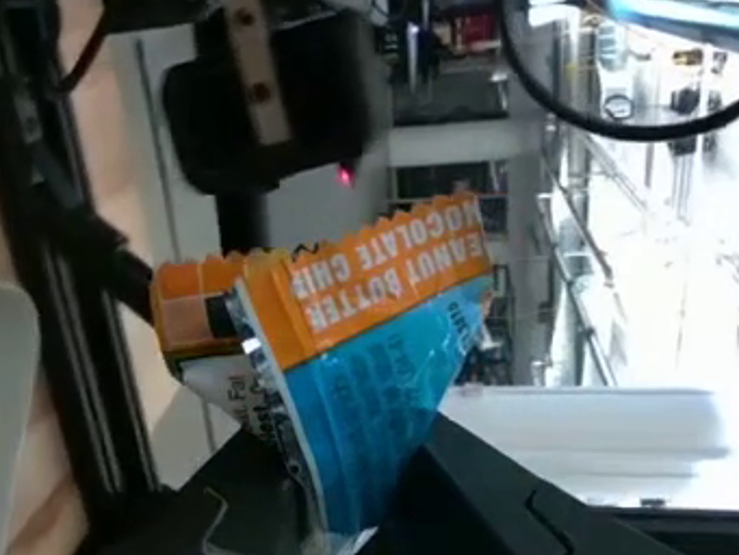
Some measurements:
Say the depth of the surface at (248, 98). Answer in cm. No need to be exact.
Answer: 20 cm
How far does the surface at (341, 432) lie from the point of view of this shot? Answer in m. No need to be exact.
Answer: 0.07 m
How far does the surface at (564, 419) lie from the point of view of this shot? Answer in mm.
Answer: 4017 mm
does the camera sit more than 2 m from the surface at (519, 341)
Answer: yes
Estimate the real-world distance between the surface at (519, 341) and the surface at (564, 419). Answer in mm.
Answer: 687 mm
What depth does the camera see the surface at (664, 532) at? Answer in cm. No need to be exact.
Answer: 41 cm
